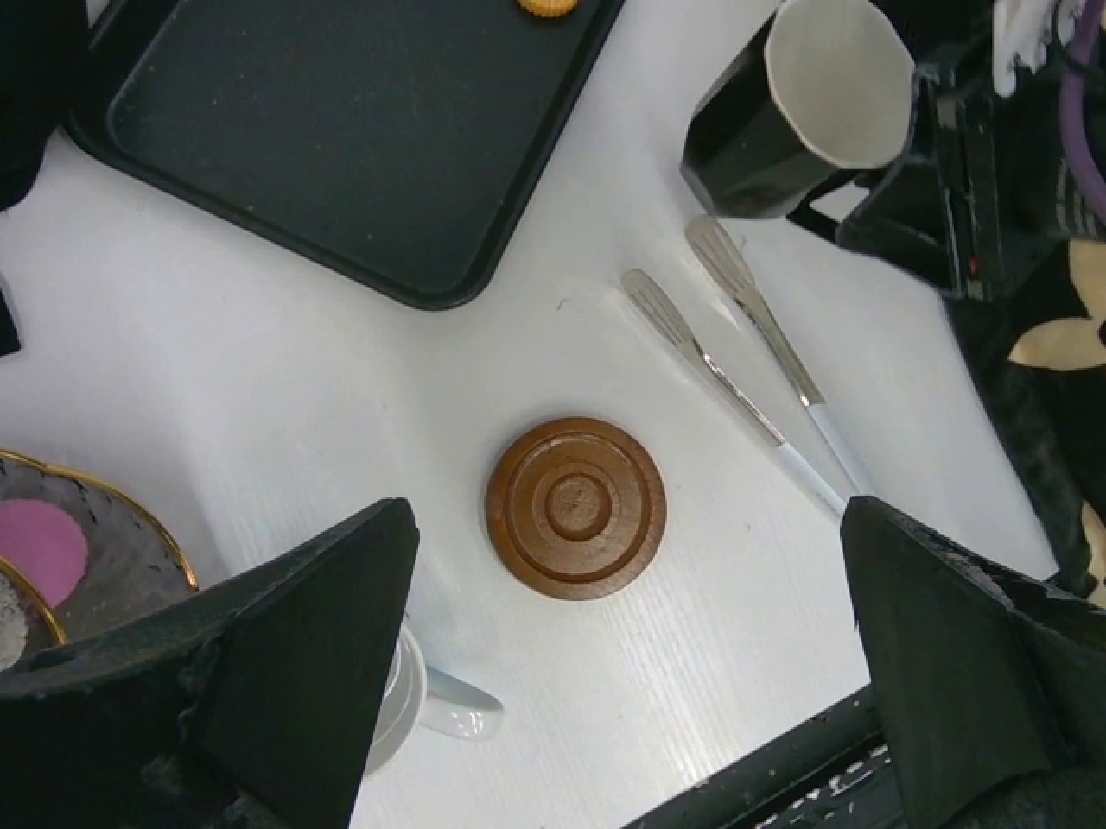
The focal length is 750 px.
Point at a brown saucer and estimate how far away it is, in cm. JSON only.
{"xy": [578, 493], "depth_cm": 45.0}
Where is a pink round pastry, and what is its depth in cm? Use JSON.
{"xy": [28, 527], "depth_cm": 33.9}
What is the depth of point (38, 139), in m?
0.364
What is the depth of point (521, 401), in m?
0.454
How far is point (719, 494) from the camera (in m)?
0.484
